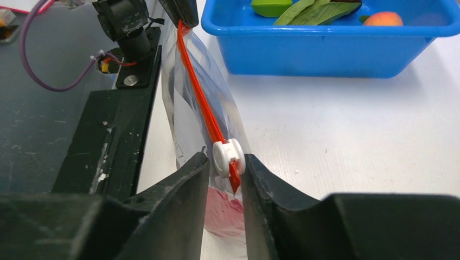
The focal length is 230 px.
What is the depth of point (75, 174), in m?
0.386
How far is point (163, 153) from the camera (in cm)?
39.6
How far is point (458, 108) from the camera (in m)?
0.394
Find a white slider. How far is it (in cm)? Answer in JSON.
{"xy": [227, 155], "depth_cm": 12.5}
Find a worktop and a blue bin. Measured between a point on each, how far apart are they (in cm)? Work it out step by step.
Worktop: pixel (352, 141), depth ≈ 37.9 cm
Blue bin: pixel (325, 49), depth ≈ 38.4 cm
Gap across the image ≈ 15.7 cm
Depth gap = 38.4 - 37.9 = 0.5 cm
Distance = √(gap across the image² + depth gap²) = √(15.7² + 0.5²) = 15.7 cm
